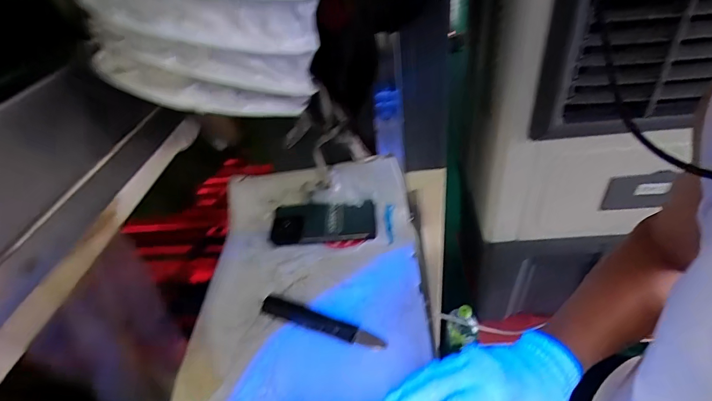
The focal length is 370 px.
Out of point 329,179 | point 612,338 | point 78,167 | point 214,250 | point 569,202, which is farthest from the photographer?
point 569,202

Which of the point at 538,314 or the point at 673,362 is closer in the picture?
the point at 673,362

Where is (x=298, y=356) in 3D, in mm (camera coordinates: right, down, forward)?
(-67, 182, 434)

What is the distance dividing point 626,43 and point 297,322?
621 millimetres

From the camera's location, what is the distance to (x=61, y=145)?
341 millimetres

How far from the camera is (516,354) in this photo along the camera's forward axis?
377 millimetres

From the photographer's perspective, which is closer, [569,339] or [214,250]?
[569,339]

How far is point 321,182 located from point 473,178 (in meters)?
0.547

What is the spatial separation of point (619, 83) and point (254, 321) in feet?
2.172

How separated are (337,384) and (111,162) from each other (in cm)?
33.3

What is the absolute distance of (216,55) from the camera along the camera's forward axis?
0.995 ft

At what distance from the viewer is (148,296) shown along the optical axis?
0.387m

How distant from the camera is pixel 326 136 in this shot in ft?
1.645

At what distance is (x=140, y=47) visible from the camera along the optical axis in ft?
0.975

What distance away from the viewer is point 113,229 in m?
0.352

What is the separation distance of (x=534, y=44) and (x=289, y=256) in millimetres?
498

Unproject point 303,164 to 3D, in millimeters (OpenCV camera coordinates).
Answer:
(-93, -64, 655)

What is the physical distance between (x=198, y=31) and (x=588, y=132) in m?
0.642

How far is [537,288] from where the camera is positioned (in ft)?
3.182

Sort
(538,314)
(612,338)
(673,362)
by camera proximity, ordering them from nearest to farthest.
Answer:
1. (673,362)
2. (612,338)
3. (538,314)

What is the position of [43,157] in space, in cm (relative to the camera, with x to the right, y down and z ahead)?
(-28.3, -3.9, 33.6)

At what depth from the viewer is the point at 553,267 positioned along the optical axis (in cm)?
91.1

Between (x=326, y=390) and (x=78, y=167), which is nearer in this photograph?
(x=78, y=167)
